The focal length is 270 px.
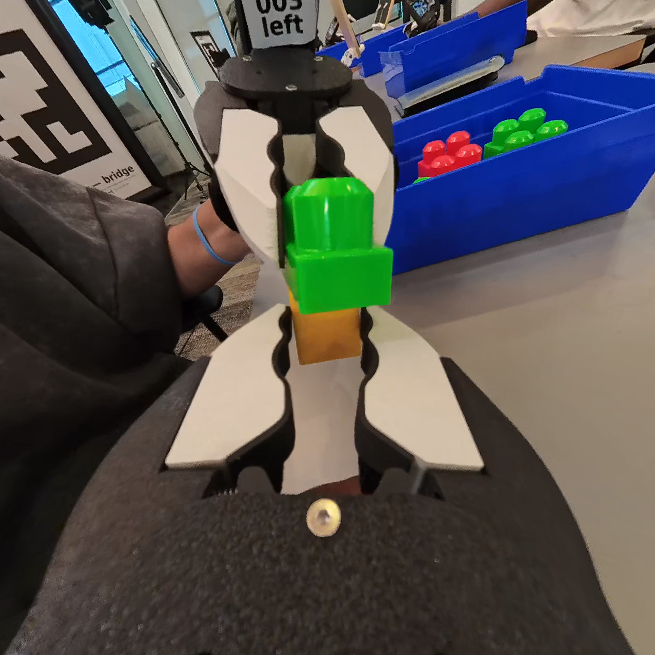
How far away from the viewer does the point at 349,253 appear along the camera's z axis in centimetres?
8.5

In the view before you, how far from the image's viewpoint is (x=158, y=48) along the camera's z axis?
12.202 feet

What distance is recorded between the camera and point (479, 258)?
309 millimetres

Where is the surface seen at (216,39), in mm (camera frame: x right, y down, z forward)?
(-1515, -3939, 3762)

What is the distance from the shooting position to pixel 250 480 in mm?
58

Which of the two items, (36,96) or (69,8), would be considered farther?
(69,8)

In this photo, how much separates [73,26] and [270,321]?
218.15 inches

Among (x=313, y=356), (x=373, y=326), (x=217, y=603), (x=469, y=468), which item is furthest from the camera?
(x=313, y=356)

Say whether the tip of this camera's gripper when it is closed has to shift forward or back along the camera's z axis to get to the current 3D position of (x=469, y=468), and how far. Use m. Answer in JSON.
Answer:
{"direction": "back", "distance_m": 0.082}

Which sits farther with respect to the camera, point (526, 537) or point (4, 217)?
point (4, 217)

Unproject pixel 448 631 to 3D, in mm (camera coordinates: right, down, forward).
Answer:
(17, 42, 38)

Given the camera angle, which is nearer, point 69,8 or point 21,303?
point 21,303

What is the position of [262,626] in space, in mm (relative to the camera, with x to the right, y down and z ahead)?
(-9, 41, 38)

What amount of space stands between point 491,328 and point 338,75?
8.63 inches

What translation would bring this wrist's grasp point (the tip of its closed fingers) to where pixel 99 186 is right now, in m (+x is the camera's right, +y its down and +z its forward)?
(-0.398, -0.238, 0.337)

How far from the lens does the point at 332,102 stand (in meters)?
0.150

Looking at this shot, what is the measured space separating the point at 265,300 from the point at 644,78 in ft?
1.449

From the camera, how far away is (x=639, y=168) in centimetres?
25.3

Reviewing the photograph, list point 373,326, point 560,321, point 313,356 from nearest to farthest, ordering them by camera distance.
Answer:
1. point 373,326
2. point 313,356
3. point 560,321

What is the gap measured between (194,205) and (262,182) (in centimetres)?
386.9

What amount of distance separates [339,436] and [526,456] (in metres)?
0.170

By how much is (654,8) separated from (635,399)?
1266mm

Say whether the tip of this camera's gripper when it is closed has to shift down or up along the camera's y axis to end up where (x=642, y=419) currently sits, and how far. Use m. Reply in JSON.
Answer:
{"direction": "down", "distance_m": 0.067}

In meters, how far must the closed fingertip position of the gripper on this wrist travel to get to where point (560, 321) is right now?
0.215

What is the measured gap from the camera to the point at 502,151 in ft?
1.091

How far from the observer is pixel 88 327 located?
0.962 feet

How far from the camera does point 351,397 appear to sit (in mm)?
240
